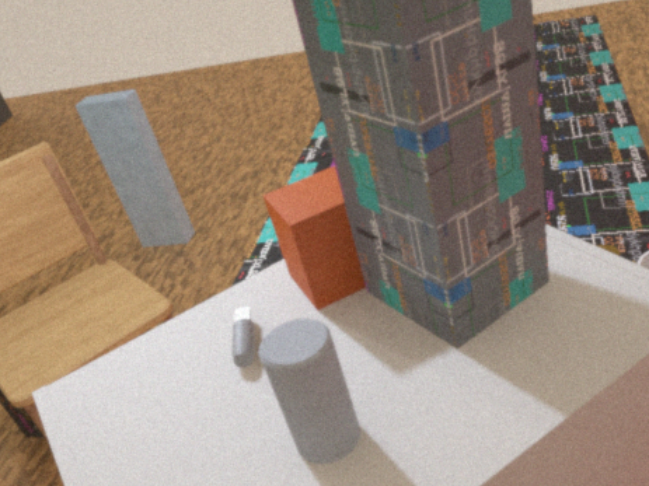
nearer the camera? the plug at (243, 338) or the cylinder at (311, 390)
cylinder
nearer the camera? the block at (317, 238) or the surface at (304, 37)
surface at (304, 37)
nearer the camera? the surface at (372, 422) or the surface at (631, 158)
surface at (372, 422)
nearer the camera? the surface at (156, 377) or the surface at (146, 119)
surface at (156, 377)
